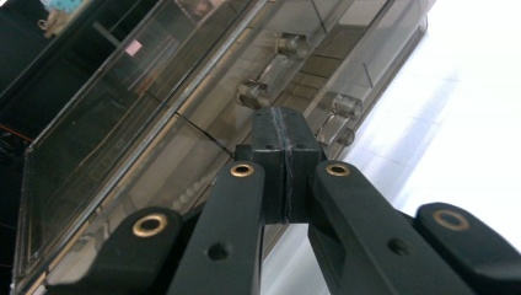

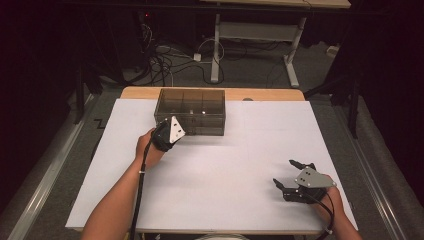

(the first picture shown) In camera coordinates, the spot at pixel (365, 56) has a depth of 0.15 m.
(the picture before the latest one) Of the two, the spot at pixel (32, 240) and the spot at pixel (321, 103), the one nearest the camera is the spot at pixel (32, 240).
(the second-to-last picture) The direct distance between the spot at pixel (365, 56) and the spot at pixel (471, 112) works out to 0.06 m.
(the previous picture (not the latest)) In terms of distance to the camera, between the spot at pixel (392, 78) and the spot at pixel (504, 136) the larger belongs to the spot at pixel (392, 78).
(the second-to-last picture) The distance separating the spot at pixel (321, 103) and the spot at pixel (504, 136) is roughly 0.09 m.
